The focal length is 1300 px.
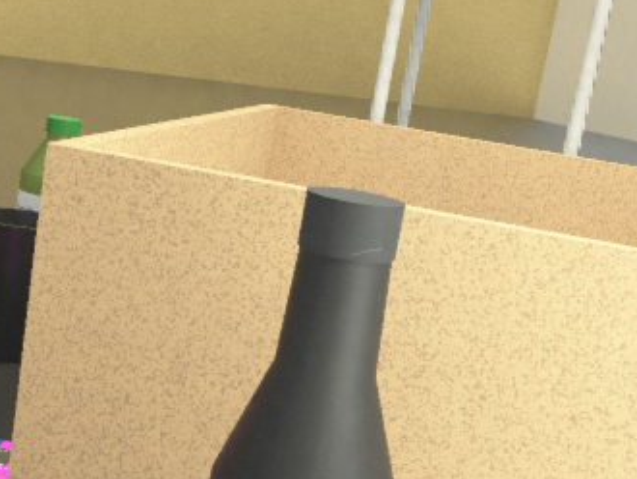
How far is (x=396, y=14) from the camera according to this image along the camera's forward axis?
2.610m

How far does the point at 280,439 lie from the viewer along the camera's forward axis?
0.389m

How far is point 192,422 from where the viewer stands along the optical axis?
49.8 centimetres

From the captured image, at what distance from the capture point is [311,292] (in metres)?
0.390

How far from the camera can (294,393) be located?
39.1 cm

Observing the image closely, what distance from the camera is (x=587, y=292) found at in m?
0.466
